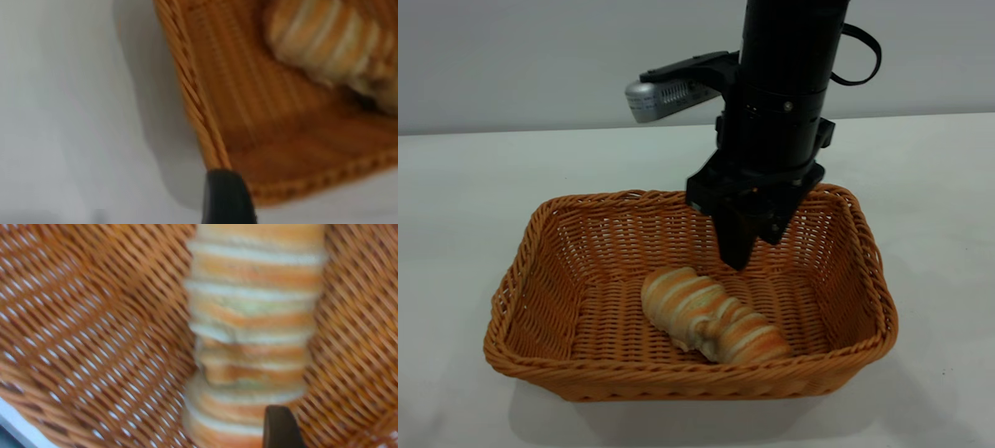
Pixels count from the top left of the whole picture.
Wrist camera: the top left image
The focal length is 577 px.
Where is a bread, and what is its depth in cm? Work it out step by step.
Location: (337, 44)
Edge pixels: (330, 86), (370, 15)
Size in pixels = sqrt((370 - 330)^2 + (86 - 15)^2) = 81 px
True size ≈ 6.1 cm
Distance from the camera = focal length * true size / size in pixels = 577 * 6.1 / 81 = 43.5 cm
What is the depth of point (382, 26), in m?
0.489
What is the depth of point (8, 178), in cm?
42.2
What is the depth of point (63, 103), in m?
0.442
